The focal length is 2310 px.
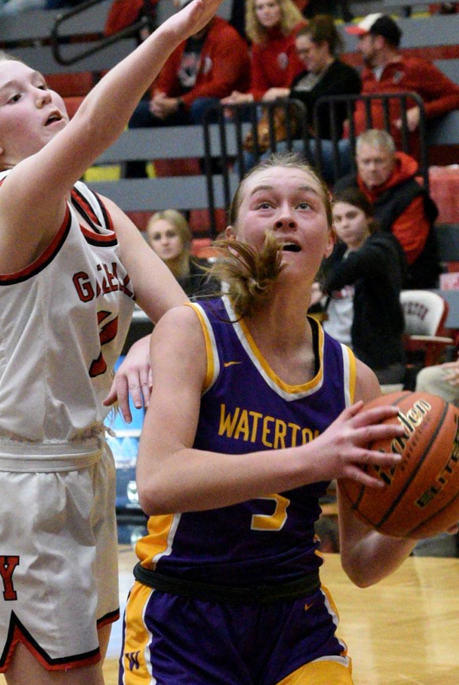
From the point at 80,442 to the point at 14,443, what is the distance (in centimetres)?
13

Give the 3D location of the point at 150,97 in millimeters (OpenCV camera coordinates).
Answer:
(-664, -2051, 19368)

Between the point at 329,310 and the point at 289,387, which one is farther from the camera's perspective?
the point at 329,310

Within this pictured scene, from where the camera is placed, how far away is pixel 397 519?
390 cm

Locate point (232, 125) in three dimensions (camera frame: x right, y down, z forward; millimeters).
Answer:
(23, -1659, 17688)

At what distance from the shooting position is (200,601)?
4014 mm

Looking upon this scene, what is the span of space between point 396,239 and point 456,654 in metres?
5.53

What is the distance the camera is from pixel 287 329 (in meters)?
4.27

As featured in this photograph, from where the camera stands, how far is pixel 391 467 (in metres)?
3.79

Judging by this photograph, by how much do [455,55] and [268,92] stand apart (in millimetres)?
2123

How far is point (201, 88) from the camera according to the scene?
17815 millimetres

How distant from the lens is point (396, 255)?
40.9 ft

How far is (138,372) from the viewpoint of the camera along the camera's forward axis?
14.2 feet

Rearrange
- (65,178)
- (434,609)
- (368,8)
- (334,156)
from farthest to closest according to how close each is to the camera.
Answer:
(368,8) > (334,156) > (434,609) > (65,178)

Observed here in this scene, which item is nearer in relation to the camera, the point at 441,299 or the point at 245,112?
the point at 441,299

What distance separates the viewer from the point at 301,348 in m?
4.31

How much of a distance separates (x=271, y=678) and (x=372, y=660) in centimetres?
374

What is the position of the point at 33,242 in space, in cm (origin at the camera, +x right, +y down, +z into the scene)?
(-35, -18, 410)

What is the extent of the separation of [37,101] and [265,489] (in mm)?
1146

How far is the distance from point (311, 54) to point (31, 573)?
11.8m

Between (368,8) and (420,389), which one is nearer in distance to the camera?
(420,389)

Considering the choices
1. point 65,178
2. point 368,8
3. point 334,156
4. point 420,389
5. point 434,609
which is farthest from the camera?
point 368,8

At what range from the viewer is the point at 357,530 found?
14.3ft
